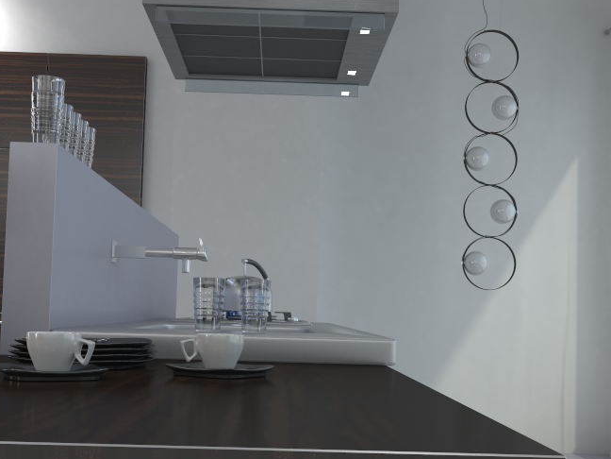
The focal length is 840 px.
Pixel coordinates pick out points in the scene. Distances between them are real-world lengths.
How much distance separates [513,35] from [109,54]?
2948mm

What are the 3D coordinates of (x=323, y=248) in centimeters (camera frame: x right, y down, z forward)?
(13, 14, 604)

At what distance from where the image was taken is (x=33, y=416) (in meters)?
0.79

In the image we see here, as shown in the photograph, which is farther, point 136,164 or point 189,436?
point 136,164

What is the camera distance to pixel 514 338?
19.8ft

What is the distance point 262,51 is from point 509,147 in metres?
3.12

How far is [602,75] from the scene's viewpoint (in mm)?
6237

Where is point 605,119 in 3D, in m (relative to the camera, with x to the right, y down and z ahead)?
(2.21, -0.80, 6.21)

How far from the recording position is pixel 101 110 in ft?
16.9

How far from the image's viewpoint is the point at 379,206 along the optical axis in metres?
6.09

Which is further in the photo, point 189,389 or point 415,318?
point 415,318

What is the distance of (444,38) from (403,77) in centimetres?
43

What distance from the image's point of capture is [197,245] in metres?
5.15

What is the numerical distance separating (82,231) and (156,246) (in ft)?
4.07

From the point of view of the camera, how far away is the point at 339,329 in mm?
2525

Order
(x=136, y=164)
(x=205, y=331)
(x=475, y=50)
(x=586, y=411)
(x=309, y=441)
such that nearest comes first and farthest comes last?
(x=309, y=441) < (x=205, y=331) < (x=136, y=164) < (x=475, y=50) < (x=586, y=411)

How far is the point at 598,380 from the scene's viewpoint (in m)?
6.02

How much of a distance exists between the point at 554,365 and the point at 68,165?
16.1 ft

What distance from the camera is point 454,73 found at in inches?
244

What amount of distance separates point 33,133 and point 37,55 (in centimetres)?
360

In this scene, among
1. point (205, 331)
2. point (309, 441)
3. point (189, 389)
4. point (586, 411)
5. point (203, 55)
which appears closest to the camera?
point (309, 441)

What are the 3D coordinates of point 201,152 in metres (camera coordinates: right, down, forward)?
(-0.65, -0.48, 5.21)

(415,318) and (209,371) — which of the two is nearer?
(209,371)
